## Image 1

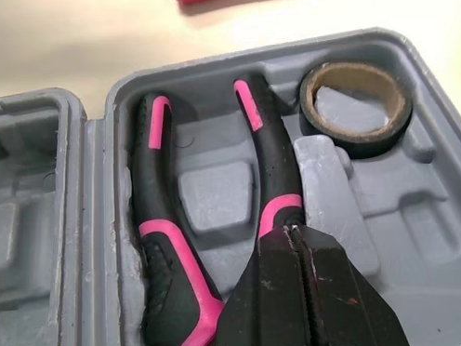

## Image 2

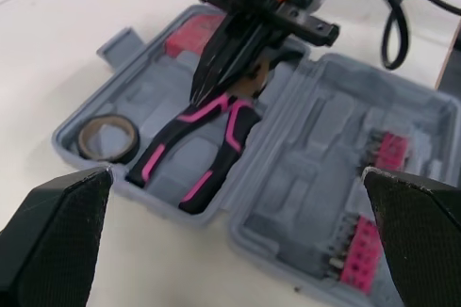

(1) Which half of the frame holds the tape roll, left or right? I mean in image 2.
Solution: Left.
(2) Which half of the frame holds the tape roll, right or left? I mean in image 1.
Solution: Right.
